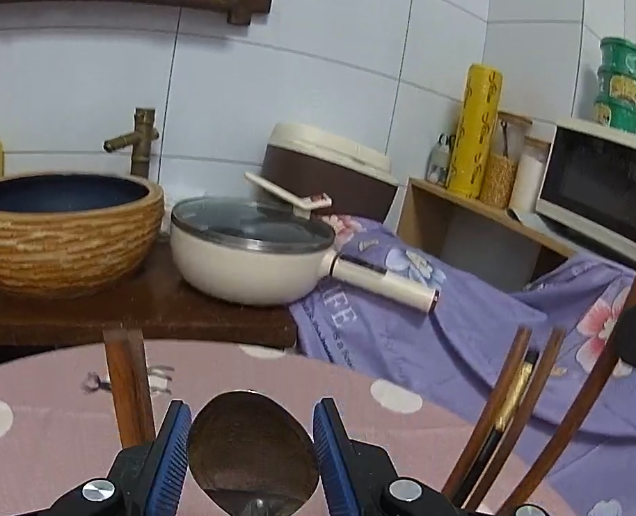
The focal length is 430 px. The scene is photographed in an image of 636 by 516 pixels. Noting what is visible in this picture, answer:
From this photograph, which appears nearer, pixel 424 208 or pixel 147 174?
pixel 147 174

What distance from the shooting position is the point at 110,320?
1.819 ft

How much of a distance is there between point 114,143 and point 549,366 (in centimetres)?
81.9

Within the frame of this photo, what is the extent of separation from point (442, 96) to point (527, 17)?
0.39 m

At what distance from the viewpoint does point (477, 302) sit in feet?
2.51

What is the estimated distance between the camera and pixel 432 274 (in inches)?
29.60

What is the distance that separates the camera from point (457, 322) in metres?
0.71

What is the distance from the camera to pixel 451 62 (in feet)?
3.80

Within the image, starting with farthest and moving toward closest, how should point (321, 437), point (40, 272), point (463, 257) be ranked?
point (463, 257) → point (40, 272) → point (321, 437)

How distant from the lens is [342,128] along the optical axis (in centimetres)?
110.1

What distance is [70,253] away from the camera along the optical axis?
0.53m

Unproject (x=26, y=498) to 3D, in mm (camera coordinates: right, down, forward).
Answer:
(-239, 200, 253)

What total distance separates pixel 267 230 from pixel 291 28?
1.935 ft

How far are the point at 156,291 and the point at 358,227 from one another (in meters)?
0.41

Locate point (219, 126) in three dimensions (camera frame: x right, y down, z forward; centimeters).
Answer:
(-22.7, -31.8, 97.2)

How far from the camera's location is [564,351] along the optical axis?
2.164 feet

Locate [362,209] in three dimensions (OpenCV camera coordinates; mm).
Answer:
(99, -105, 925)

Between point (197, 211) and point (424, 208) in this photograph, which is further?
point (424, 208)

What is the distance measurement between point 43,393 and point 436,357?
590 millimetres

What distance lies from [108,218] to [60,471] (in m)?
0.37

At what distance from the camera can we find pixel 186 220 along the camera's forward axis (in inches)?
25.73

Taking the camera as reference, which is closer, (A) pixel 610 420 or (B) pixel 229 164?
(A) pixel 610 420

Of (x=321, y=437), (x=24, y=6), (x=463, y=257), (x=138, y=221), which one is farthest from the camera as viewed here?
(x=463, y=257)
